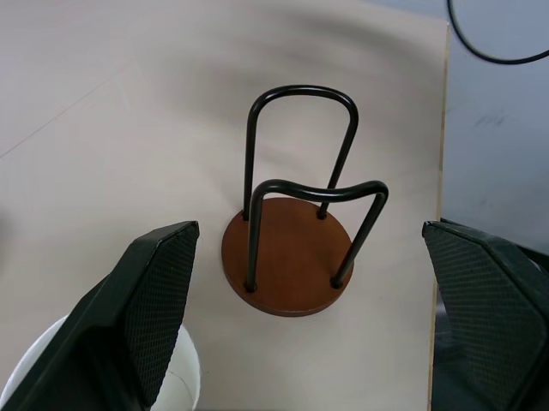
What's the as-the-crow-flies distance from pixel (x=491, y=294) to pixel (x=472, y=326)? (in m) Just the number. 0.011
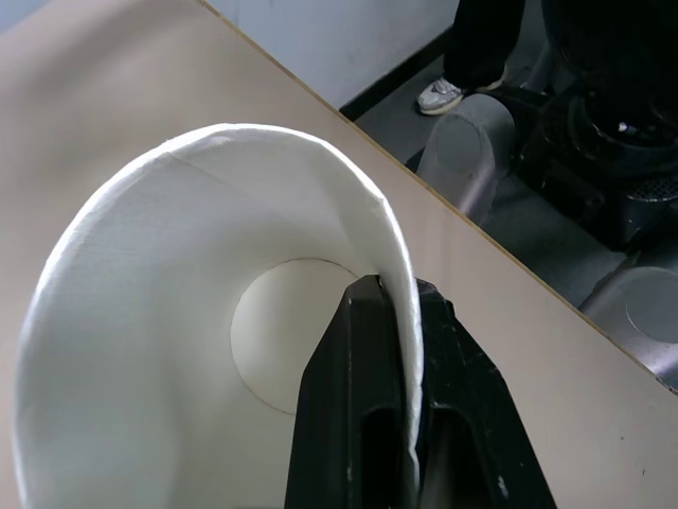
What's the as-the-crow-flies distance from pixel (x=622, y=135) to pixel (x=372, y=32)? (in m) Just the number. 0.676
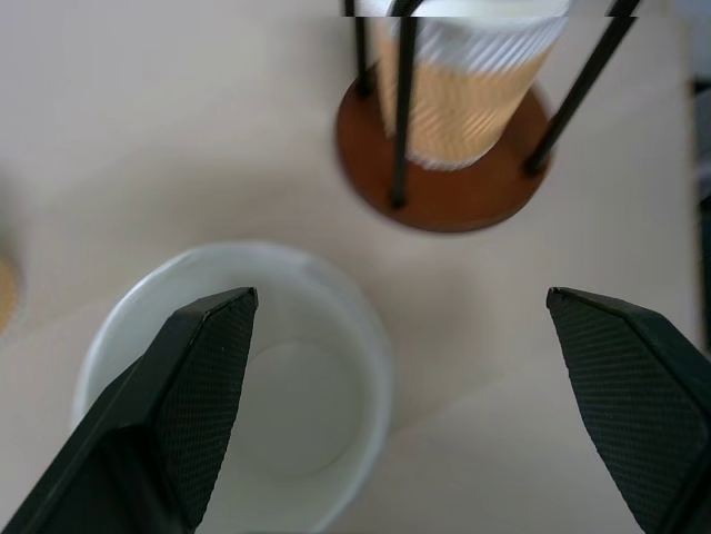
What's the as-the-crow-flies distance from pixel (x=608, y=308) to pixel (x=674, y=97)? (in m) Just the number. 0.205
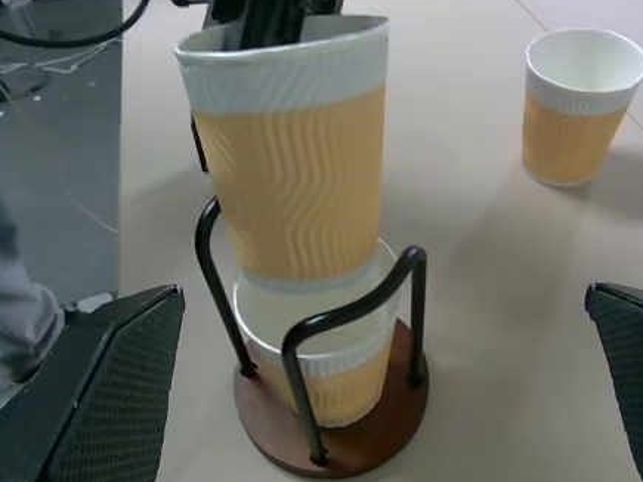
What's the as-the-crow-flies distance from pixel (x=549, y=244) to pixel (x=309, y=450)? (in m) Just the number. 0.194
